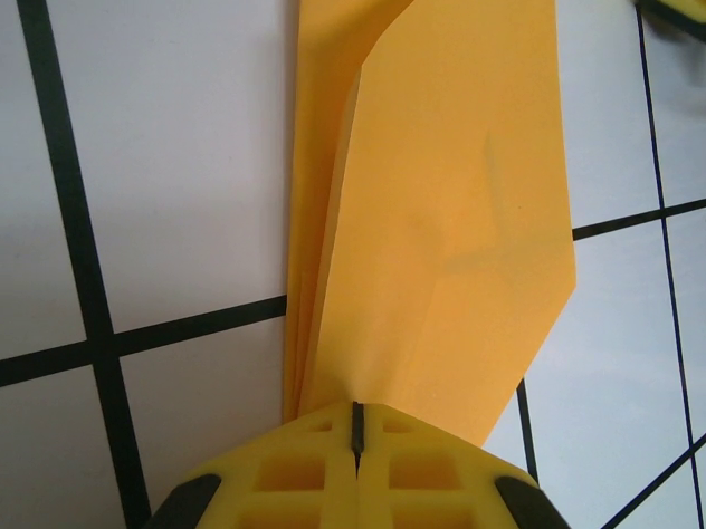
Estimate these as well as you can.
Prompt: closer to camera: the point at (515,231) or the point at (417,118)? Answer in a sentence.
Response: Of the point at (515,231) and the point at (417,118), the lower depth value goes to the point at (417,118).

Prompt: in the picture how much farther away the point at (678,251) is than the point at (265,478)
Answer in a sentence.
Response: With the point at (265,478) set to zero depth, the point at (678,251) sits at 0.113 m.

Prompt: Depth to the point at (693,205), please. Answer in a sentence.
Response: Measured from the camera, the point at (693,205) is 0.192 m away.

